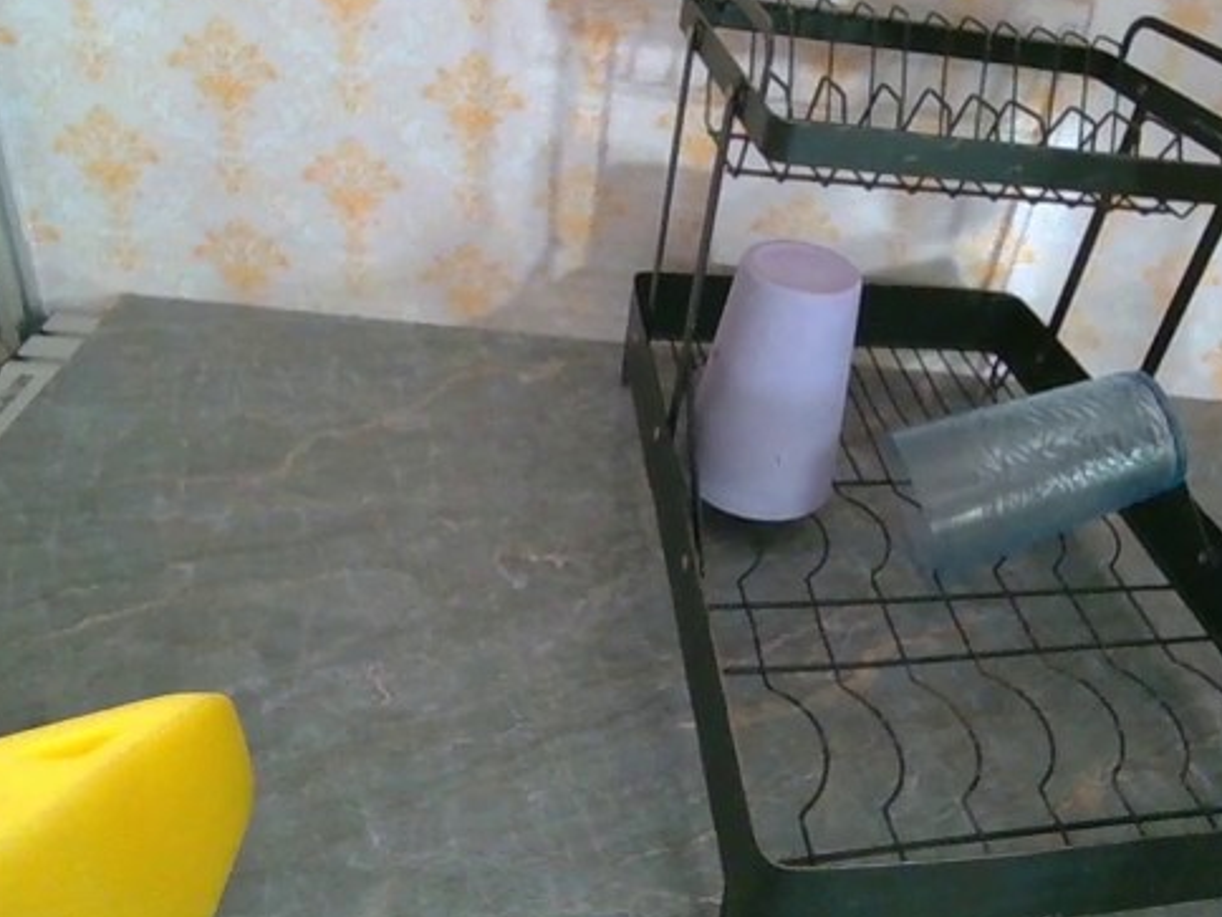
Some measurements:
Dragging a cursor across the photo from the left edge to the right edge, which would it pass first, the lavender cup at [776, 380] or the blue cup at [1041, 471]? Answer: the lavender cup
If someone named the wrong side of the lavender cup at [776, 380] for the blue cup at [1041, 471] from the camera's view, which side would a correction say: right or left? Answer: right
